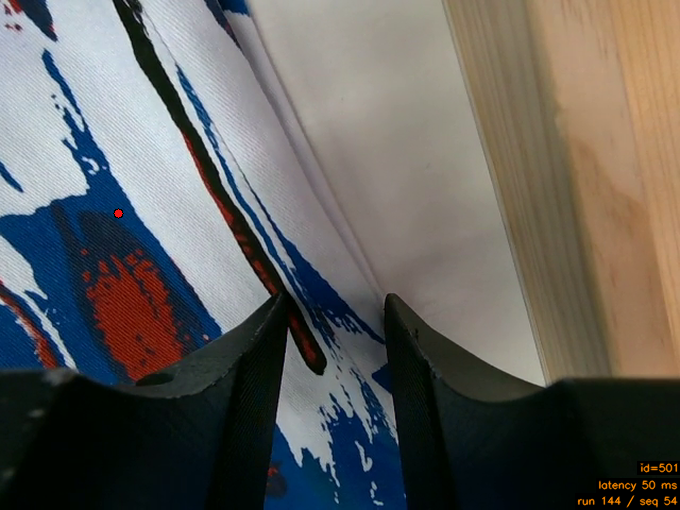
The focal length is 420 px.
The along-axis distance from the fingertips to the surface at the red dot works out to 1.9 cm.
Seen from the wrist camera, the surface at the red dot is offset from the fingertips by 7.3 cm left.
